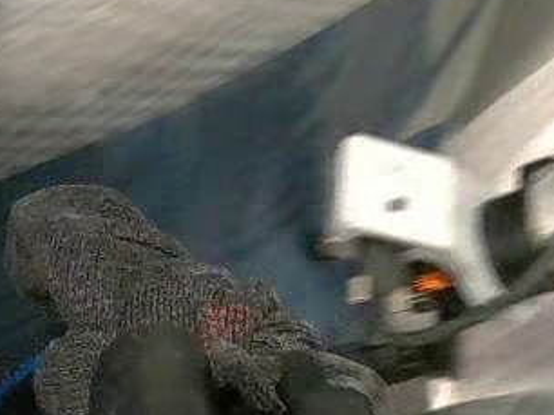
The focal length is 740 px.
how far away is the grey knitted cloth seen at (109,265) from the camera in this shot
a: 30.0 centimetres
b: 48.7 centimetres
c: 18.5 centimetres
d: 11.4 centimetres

d

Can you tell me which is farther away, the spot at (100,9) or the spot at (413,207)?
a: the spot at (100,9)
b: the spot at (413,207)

b

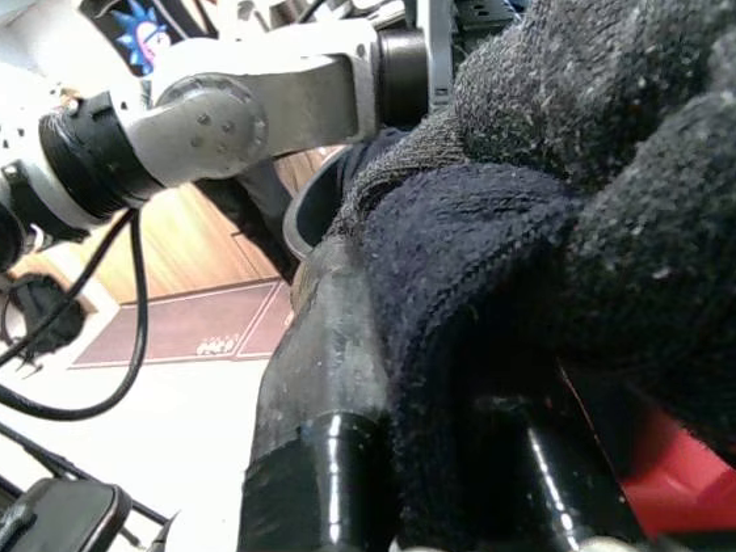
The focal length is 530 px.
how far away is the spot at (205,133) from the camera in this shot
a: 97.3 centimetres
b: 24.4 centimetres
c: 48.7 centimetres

b

